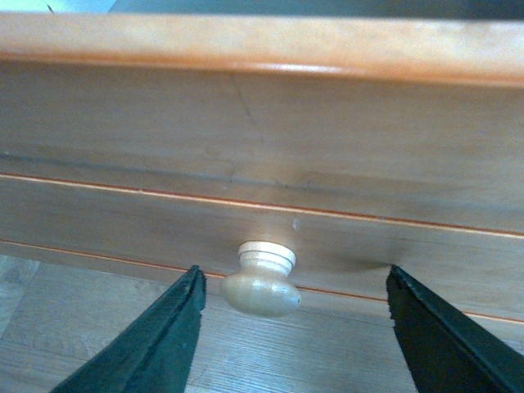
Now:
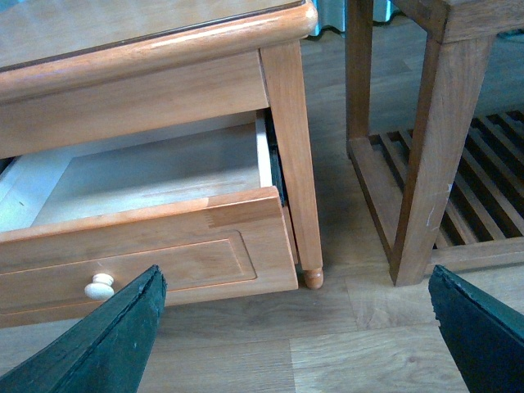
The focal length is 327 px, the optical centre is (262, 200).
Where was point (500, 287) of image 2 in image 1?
out of view
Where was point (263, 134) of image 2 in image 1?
out of view
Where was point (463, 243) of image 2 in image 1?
out of view
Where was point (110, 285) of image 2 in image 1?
[278, 270]
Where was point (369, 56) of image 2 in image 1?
out of view
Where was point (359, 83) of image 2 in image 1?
out of view
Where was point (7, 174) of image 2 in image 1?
out of view
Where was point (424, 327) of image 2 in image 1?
out of view
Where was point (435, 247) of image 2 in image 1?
out of view
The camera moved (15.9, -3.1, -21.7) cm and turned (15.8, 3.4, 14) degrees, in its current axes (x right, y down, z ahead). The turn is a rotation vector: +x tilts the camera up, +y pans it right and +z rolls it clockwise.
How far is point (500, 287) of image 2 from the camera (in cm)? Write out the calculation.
In image 1: out of view, so can't triangulate
Estimated depth ≈ 56.3 cm
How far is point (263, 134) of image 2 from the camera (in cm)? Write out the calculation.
In image 1: out of view, so can't triangulate
Estimated depth ≈ 37.2 cm
